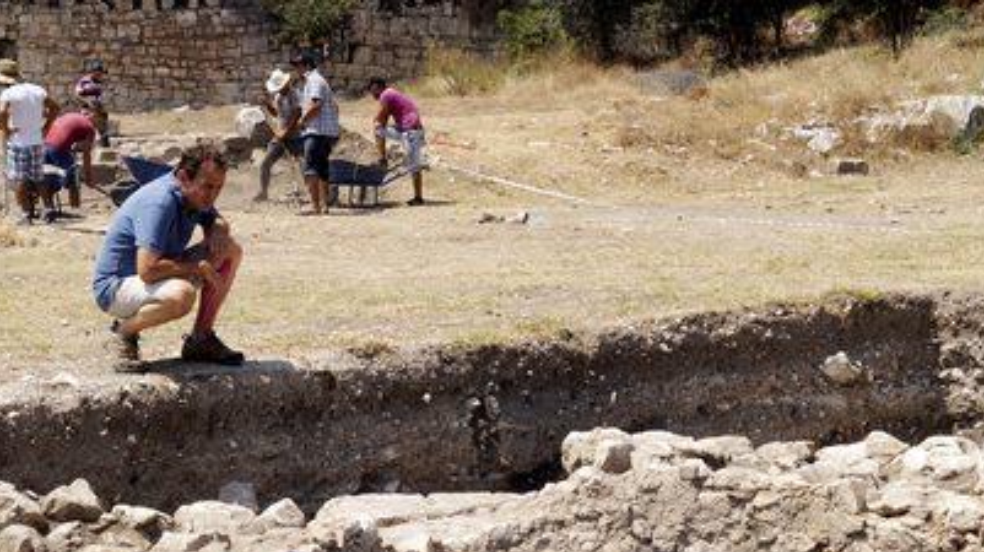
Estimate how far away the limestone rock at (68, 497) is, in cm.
757.6
